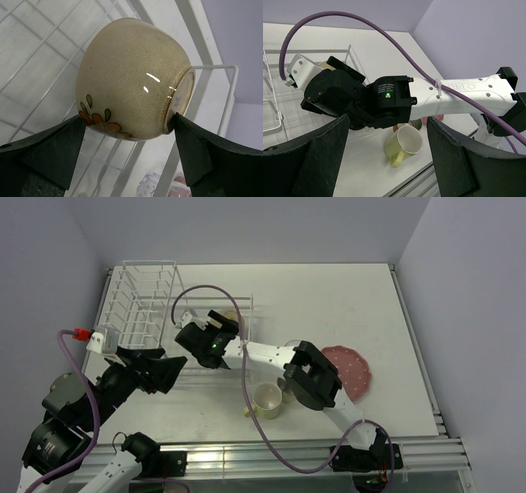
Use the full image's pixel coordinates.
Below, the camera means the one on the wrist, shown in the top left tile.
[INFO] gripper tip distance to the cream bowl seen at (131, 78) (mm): 55
